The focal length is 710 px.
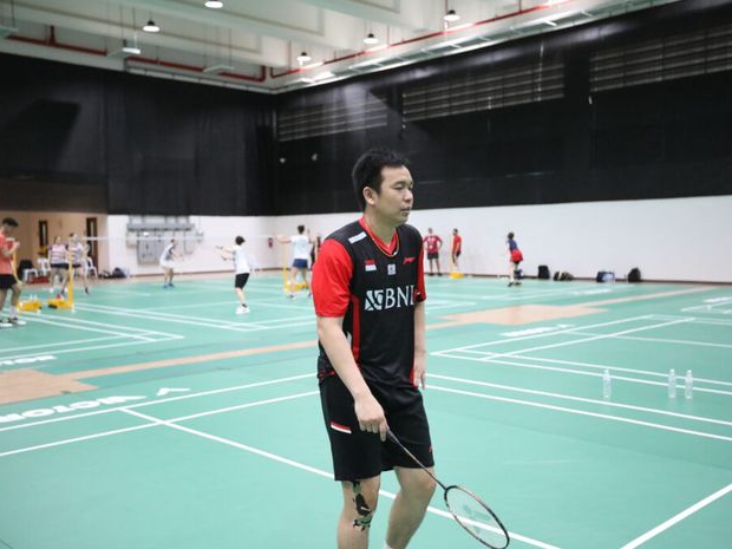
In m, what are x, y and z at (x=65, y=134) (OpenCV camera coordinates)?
(-13.22, -6.18, 31.32)

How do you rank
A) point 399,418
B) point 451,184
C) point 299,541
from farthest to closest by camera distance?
1. point 451,184
2. point 299,541
3. point 399,418

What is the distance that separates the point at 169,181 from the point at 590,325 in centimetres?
2580

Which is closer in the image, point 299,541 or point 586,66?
point 299,541

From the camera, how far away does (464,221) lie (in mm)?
31073

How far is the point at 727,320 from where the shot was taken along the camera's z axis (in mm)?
14752

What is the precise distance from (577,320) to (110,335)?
946cm

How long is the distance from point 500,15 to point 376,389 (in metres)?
26.9

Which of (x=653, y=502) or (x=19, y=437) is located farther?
(x=19, y=437)

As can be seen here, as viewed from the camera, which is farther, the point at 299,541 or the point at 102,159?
the point at 102,159

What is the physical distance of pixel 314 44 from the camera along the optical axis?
28948 mm

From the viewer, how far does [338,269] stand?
10.4 ft

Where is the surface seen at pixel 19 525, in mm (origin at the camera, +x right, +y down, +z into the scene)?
(-2245, 1629, 4613)

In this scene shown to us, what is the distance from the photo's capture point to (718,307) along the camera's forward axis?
56.7 ft

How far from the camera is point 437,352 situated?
1124 cm

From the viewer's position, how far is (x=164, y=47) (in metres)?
34.0

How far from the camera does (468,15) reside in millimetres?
27996

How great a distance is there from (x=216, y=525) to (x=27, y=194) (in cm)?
3385

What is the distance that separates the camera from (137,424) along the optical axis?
7109 millimetres

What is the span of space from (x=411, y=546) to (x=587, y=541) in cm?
104

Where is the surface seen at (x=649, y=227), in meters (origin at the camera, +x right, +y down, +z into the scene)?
(10.29, -1.71, 25.68)

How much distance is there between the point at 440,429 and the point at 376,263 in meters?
3.87

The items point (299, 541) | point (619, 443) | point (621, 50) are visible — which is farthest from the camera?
point (621, 50)
